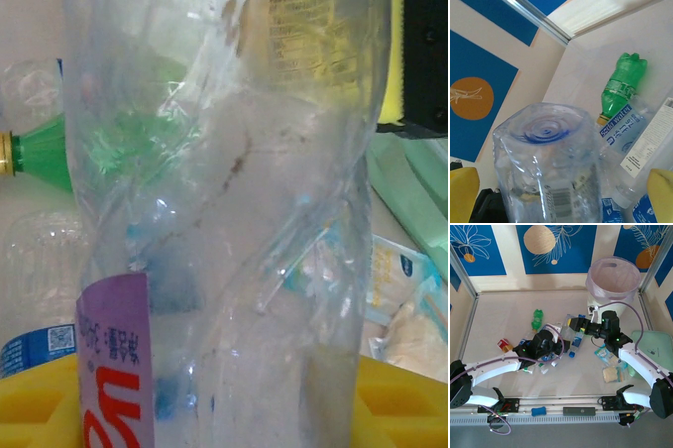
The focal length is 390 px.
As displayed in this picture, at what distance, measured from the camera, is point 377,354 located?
0.328m

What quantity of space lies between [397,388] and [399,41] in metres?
0.107

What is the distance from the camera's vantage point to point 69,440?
0.059 m

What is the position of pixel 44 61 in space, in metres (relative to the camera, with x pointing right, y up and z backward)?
(-0.137, 0.124, -0.288)

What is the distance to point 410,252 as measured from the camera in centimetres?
39.6

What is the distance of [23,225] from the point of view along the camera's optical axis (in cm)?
24.0

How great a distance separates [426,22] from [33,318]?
0.214m

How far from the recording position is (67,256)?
8.72 inches

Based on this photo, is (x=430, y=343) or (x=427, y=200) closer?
(x=430, y=343)

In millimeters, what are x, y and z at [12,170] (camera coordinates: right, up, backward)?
(-146, 37, -262)

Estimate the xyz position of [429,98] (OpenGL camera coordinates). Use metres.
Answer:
(0.069, 0.042, -0.132)

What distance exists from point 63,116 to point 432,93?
236 mm

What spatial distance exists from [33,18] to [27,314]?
33.7 cm

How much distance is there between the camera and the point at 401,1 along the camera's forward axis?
0.125 metres

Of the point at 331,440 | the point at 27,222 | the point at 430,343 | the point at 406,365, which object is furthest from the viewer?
the point at 430,343

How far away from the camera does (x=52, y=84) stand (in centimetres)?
28.3

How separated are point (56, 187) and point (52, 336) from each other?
14.5cm

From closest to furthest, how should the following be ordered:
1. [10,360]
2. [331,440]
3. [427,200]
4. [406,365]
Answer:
[331,440]
[10,360]
[406,365]
[427,200]

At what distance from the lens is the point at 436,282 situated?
15.48 inches

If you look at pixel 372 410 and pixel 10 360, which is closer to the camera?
pixel 372 410

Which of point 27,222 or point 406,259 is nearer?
point 27,222

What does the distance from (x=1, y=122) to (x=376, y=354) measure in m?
0.365

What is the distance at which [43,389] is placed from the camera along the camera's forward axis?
0.069 metres
